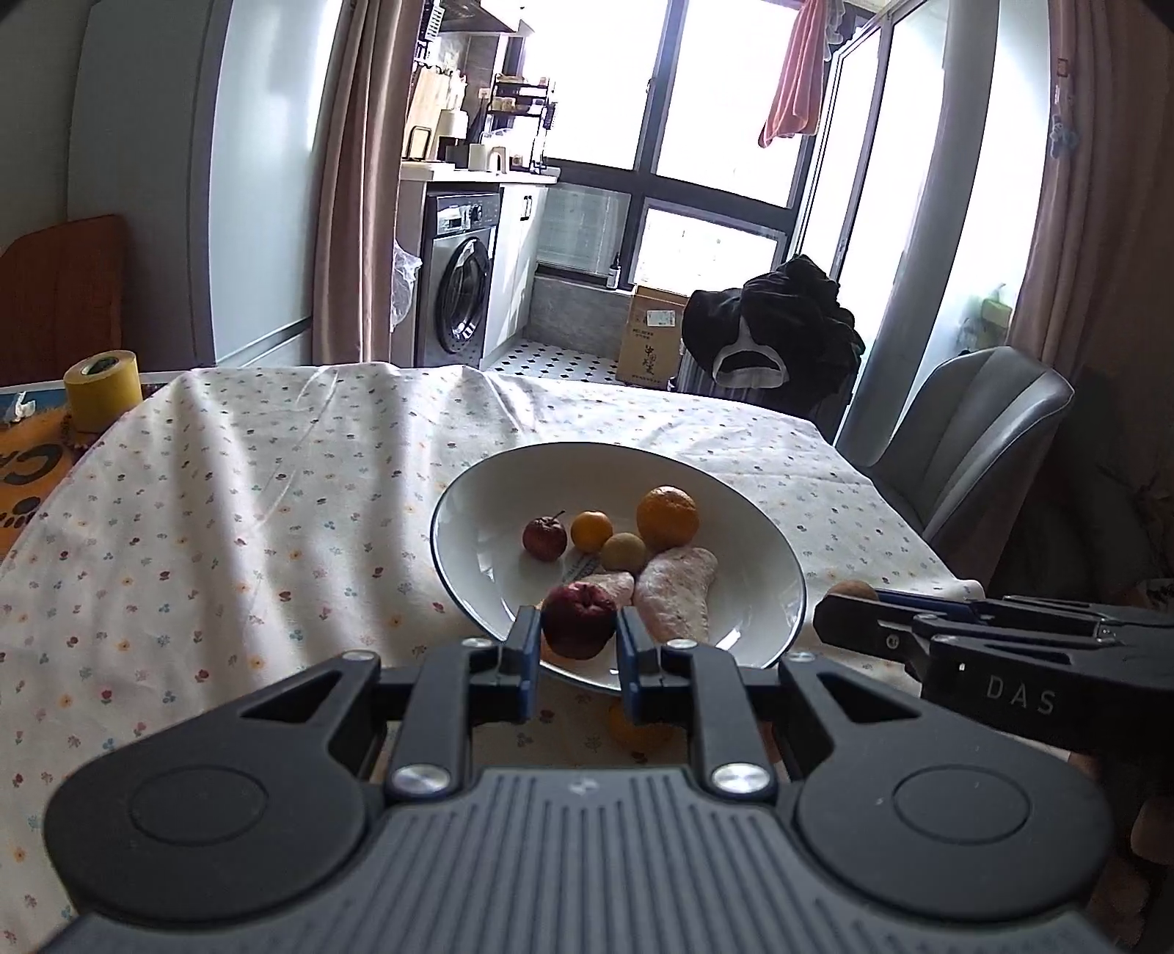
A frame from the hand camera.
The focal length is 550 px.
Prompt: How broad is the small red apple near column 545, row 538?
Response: 0.026 m

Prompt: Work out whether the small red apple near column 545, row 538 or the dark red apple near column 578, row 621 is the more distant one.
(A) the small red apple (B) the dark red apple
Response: A

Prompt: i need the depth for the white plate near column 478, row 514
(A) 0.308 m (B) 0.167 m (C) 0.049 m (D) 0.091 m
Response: A

